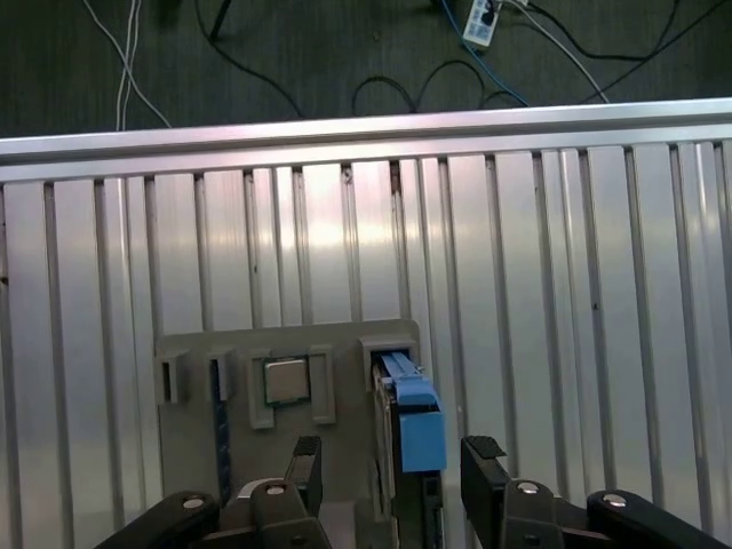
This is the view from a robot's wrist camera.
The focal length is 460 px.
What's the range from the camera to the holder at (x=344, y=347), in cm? 35.8
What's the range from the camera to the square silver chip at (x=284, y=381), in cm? 34.7
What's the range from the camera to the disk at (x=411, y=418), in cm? 20.8
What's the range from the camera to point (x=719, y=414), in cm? 37.8
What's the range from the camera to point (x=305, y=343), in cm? 35.7
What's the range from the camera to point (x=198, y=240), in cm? 36.9
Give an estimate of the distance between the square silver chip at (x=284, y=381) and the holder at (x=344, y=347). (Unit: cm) 5.3
